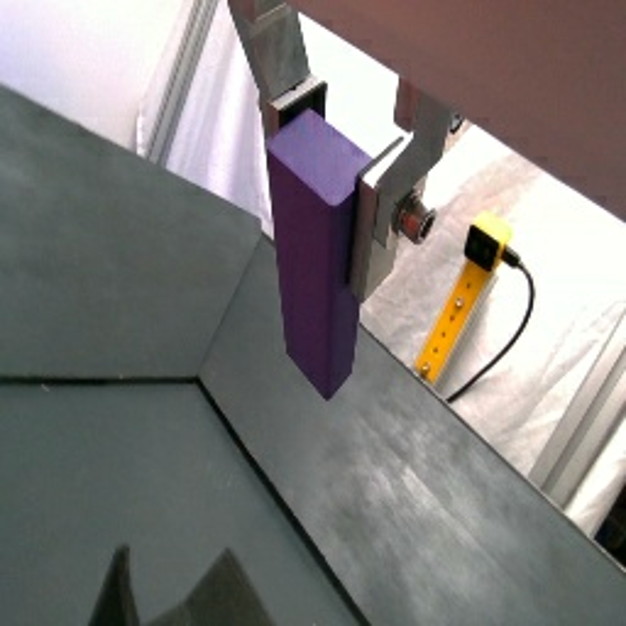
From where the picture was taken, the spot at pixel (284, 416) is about 462 millimeters away.
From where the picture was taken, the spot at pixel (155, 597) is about 270 millimeters away.
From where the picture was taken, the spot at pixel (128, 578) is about 194 millimeters away.
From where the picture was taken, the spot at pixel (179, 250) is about 496 millimeters away.
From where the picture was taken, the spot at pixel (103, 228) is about 415 millimeters away.
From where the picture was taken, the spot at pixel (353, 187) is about 111 millimeters away.
